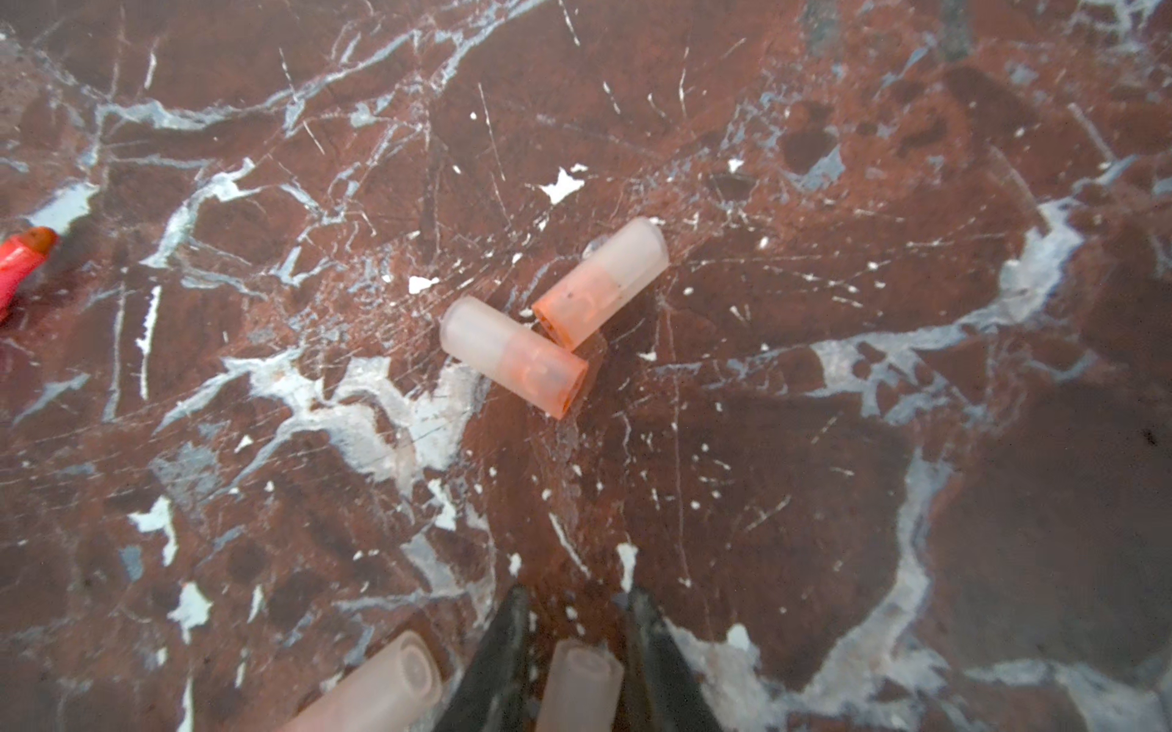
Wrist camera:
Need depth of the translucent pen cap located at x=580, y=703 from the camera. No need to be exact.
9 cm
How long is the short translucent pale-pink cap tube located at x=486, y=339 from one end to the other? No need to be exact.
4 cm
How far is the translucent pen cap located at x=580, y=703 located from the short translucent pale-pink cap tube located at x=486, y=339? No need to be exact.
8 cm
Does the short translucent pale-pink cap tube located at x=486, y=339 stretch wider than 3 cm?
No
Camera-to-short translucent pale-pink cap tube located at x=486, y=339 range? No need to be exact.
10 cm
